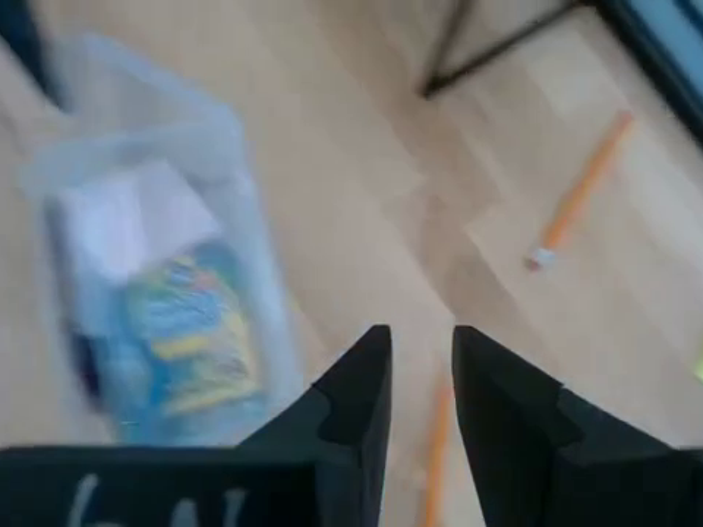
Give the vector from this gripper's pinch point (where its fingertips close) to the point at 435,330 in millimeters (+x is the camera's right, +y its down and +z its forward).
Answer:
(47, 32, 250)

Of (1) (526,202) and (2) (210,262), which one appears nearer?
(2) (210,262)

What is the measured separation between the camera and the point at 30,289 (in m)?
0.33

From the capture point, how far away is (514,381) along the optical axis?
74mm

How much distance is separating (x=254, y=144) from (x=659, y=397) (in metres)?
0.38

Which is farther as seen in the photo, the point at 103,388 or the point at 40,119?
the point at 40,119

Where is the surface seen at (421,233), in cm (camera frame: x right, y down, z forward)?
(5.5, -2.3, 37.2)

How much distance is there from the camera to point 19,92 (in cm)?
36.0

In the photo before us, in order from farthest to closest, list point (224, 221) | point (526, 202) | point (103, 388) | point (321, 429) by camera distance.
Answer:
point (526, 202), point (224, 221), point (103, 388), point (321, 429)

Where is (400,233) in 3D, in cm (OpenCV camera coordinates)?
(3.9, -2.3, 37.0)

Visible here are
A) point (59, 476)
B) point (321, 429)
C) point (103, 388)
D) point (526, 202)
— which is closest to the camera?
point (59, 476)

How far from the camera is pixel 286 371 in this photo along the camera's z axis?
341 mm

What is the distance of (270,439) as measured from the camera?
0.06m

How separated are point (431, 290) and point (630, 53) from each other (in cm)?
30.2

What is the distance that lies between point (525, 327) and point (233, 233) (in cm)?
23.2

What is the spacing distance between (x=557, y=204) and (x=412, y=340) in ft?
0.56

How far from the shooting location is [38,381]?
1.061 feet

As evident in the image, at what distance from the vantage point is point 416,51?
1.324 ft

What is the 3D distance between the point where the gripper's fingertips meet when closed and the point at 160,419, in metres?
0.24

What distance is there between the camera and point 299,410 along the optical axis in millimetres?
66

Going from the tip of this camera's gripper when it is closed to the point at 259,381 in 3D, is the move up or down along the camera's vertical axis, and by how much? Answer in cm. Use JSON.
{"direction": "down", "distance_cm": 6.3}

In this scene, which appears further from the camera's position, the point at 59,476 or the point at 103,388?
the point at 103,388

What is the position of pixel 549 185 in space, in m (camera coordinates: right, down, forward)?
(0.168, -0.066, 0.393)

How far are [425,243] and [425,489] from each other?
0.591 ft

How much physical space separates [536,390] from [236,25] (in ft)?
1.32

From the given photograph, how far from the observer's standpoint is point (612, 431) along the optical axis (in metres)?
0.06

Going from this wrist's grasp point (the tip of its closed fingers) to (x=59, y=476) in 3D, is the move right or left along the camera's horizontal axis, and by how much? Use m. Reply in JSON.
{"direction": "left", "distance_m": 0.039}
